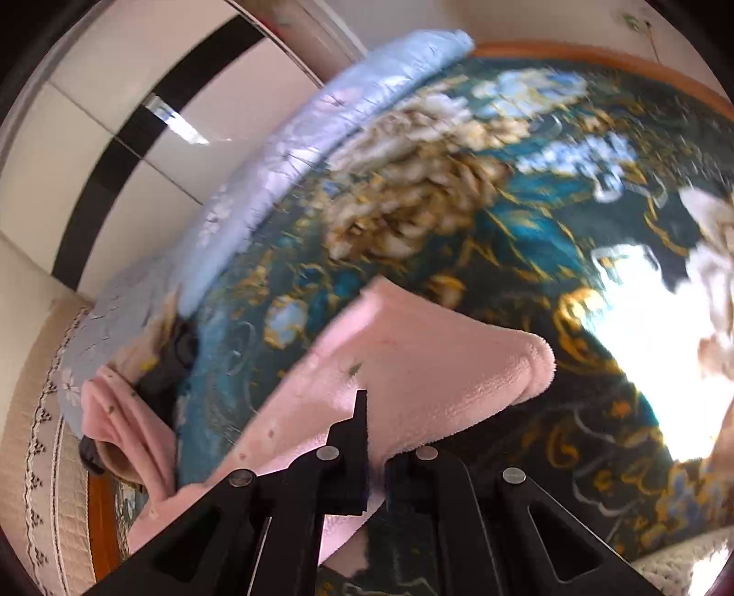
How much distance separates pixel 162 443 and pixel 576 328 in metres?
0.572

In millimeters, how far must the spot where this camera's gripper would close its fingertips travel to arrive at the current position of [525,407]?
88

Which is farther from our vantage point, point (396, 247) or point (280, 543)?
point (396, 247)

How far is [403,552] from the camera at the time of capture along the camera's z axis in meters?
0.133

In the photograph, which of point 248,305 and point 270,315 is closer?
point 270,315

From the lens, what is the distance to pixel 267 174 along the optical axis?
0.508 metres

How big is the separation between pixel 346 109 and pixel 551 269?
1.870ft

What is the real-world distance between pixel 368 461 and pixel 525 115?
1.300 ft

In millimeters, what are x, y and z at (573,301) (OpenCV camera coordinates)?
(128, -13, 145)

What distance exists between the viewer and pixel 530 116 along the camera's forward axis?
0.239 m

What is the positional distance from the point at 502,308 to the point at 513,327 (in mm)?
16

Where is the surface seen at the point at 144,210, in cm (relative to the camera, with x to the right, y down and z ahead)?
(-137.1, -67.5, 118.9)

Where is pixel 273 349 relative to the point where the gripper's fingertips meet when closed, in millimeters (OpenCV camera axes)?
(-113, -5, 179)

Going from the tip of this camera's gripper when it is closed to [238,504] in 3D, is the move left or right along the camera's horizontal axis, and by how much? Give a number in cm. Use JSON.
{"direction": "left", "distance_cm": 3.5}

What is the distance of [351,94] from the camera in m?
0.514

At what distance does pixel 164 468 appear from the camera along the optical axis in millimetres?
330

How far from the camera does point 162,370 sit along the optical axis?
0.411 metres

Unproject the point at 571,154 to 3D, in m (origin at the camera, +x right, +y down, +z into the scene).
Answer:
(0.194, -0.162, 0.184)

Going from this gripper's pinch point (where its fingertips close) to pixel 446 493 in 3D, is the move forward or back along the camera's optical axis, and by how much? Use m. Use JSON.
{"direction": "back", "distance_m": 0.069}

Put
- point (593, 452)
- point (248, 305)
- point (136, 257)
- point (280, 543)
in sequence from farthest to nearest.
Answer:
1. point (136, 257)
2. point (248, 305)
3. point (593, 452)
4. point (280, 543)

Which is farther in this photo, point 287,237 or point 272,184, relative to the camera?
point 272,184

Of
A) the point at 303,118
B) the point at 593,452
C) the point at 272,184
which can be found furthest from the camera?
the point at 303,118

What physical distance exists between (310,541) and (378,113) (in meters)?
0.659

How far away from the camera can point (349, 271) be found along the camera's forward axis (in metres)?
0.287

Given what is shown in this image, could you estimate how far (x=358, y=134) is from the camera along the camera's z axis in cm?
48.4

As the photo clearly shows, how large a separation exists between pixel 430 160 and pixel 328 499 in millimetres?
355

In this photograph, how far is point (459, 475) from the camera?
67mm
